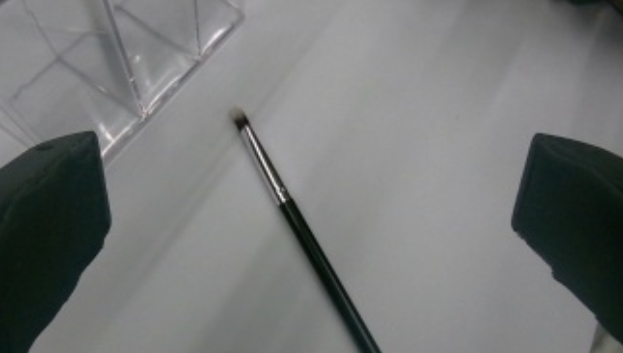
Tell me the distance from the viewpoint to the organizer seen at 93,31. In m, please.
About 0.128 m.
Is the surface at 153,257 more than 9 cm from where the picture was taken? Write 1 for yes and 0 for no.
1
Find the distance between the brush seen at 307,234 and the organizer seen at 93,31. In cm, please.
roughly 11.7 cm
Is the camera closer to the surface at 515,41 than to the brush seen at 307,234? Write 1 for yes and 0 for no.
0
